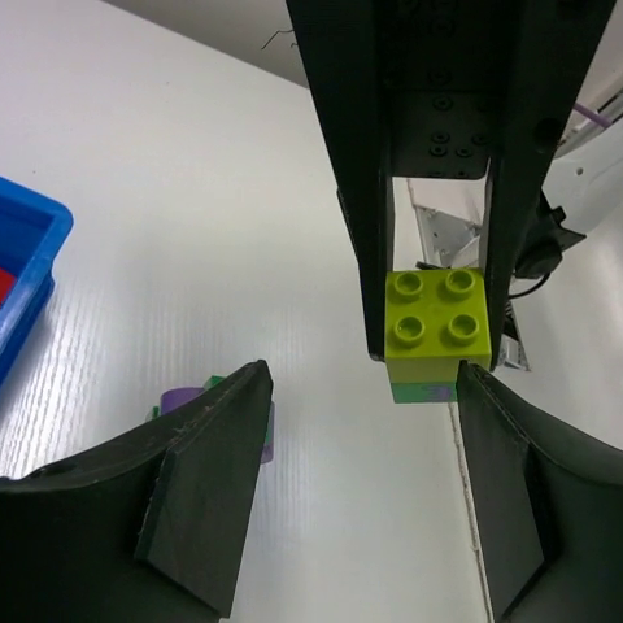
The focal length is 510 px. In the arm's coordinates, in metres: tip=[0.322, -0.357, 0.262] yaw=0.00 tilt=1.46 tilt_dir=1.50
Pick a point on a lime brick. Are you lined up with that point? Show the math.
Lime brick: pixel (436, 308)
Where the gripper would land, going straight down: (186, 522)
Offset right in the image ~ 0.019 m
Offset up in the image ~ 0.022 m
Image right, in the arm's axes = (cos(yaw), sin(yaw)) = (cos(0.00), sin(0.00)) = (1.000, 0.000)
Image up, in the arm's axes = (-sin(yaw), cos(yaw)) = (0.000, 1.000)
Move = offset right * image right + offset up * image up = 0.019 * (1.000, 0.000) + 0.022 * (0.000, 1.000) = (0.019, 0.022) m
New position = tip + move = (0.322, -0.357) + (0.019, 0.022) = (0.341, -0.335) m
Length of the move = sqrt(0.019**2 + 0.022**2) = 0.029 m
Lined up (within 0.02 m)? 0.029 >= 0.02, so no
